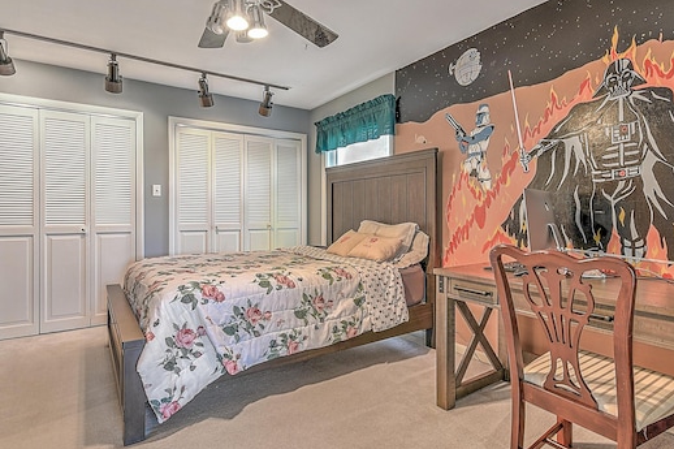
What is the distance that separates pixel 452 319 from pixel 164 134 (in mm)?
3504

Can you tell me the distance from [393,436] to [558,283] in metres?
1.18

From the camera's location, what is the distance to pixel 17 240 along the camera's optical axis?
3.55 metres

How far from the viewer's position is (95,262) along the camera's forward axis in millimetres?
3896

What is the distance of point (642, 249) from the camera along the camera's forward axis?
2142 millimetres

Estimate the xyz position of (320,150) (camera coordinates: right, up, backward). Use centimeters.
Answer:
(-20, 93, -493)

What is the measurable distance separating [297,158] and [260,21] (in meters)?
3.14

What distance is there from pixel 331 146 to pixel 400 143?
1.15 m

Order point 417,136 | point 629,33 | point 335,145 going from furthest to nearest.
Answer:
point 335,145, point 417,136, point 629,33

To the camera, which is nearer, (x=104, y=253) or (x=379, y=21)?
(x=379, y=21)

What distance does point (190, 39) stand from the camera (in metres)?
3.11

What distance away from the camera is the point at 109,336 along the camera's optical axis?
297 centimetres

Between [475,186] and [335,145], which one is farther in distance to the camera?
[335,145]

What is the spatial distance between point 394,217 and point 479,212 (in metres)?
0.89

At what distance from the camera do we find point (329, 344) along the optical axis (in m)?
2.64

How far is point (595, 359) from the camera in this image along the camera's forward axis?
166cm

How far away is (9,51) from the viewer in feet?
10.8

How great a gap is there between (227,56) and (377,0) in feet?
5.11

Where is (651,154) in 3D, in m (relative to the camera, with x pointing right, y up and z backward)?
(1.65, 0.37, -2.09)

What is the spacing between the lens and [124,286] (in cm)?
310

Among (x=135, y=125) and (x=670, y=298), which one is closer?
(x=670, y=298)

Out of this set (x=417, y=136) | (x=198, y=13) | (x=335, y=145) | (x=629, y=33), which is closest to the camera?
(x=629, y=33)

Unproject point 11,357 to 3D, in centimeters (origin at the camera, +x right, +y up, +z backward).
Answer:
(-252, -102, -308)
